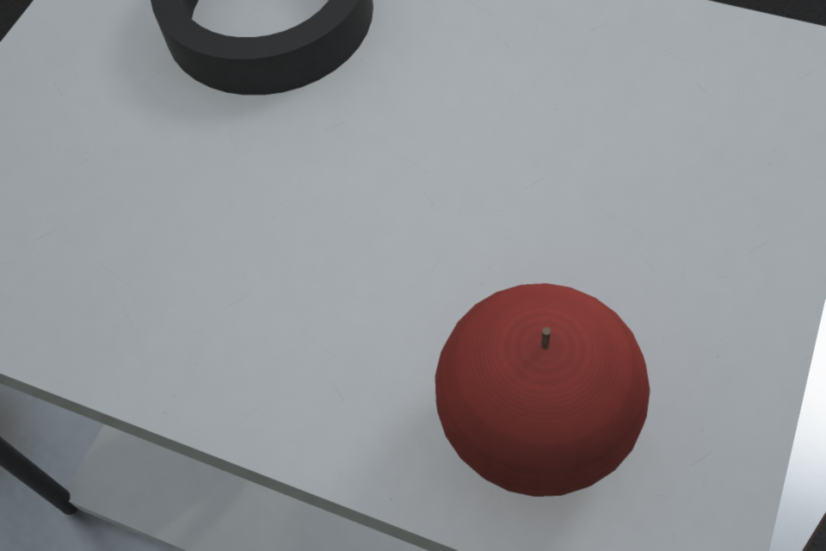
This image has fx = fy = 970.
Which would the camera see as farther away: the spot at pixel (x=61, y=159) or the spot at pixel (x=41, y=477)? The spot at pixel (x=41, y=477)
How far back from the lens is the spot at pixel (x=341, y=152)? Around 16.6 in
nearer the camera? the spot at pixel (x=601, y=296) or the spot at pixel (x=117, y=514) The spot at pixel (x=601, y=296)
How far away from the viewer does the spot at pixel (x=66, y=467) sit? Around 26.8 in
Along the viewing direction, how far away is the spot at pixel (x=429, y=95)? Around 17.1 in
